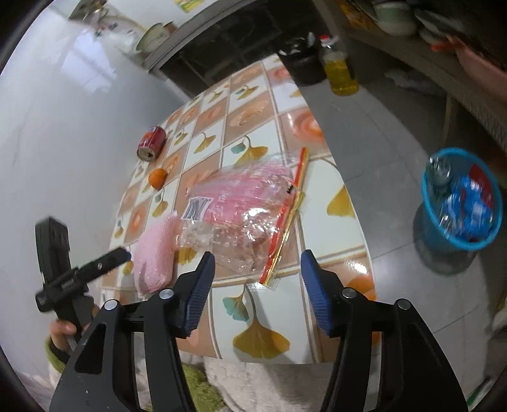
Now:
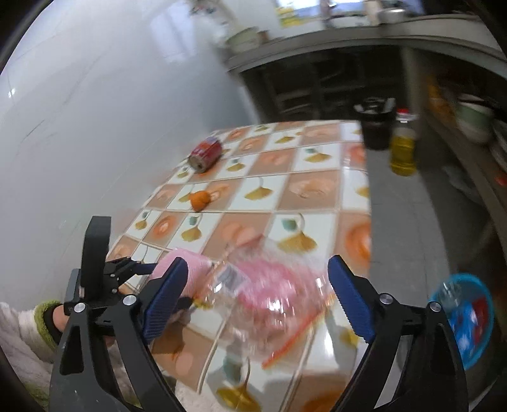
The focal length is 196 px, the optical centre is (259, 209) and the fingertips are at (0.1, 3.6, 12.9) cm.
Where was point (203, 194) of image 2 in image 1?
[159, 170]
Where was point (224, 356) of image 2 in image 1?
[222, 296]
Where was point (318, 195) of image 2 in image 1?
[256, 115]
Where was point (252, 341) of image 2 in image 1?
[239, 262]
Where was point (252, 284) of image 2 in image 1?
[215, 200]
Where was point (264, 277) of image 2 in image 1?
[225, 190]
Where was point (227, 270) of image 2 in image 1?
[190, 205]
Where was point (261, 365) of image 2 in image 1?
[260, 283]
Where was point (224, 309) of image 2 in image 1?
[197, 240]
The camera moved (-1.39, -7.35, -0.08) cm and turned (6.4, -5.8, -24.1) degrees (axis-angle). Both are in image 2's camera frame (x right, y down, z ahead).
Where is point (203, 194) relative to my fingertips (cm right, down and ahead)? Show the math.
Match in image 1: (159, 170)
Lens distortion: too large to triangulate
Depth by eye: about 36.7 cm
Right of the camera: about -10.7 cm
Down from the camera: about -2.9 cm
From the fingertips = (right, down, depth) - fingertips = (-10.7, -2.9, 36.7) - (0.1, 3.6, 12.9) = (-10.8, -6.5, 23.8) cm
Between the fingers? no
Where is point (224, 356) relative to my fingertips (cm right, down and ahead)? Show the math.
Match in image 1: (222, 296)
Lens distortion: too large to triangulate
Depth by eye: about 15.6 cm
Right of the camera: about -3.5 cm
Down from the camera: about 15.0 cm
From the fingertips = (right, down, depth) - fingertips = (-3.5, 15.0, 15.6) - (0.1, 3.6, 12.9) = (-3.6, 11.4, 2.7) cm
Between the fingers? no
